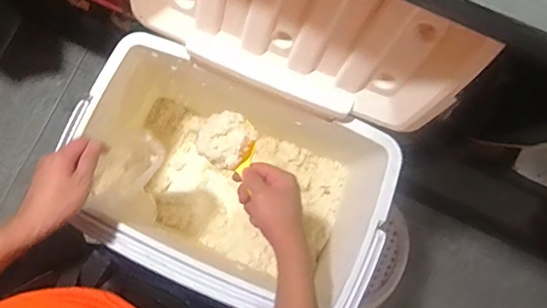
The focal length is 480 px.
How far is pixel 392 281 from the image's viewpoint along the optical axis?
3.522 feet

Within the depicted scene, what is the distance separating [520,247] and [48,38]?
64.79 inches

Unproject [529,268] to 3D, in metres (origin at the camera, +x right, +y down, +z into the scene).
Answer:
(0.779, 0.346, 1.633)

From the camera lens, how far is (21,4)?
1450 millimetres

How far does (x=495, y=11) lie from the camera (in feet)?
1.347

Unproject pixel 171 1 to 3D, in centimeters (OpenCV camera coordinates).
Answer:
(-14.3, -21.4, 63.7)

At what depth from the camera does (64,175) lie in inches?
21.28

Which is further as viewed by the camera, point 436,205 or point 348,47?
point 436,205

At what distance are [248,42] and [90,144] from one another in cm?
25.3

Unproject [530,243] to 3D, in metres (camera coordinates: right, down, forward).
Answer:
(0.781, 0.267, 1.622)

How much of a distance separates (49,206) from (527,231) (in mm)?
1497

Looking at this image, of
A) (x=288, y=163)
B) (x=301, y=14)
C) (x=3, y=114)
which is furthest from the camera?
(x=3, y=114)

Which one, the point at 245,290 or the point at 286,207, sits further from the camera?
the point at 245,290

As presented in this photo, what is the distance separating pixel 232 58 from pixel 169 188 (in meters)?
0.425

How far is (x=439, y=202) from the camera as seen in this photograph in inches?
62.15

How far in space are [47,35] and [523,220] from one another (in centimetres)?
161.9

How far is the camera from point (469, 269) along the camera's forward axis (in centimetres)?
161.6

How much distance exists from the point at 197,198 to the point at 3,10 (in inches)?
40.52

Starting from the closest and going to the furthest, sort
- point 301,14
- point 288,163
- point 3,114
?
point 301,14, point 288,163, point 3,114

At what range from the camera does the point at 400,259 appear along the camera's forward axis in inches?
42.17

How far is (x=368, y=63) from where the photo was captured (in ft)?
2.026

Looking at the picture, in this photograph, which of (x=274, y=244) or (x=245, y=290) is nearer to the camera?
(x=274, y=244)

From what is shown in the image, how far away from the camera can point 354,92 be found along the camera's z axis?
672mm
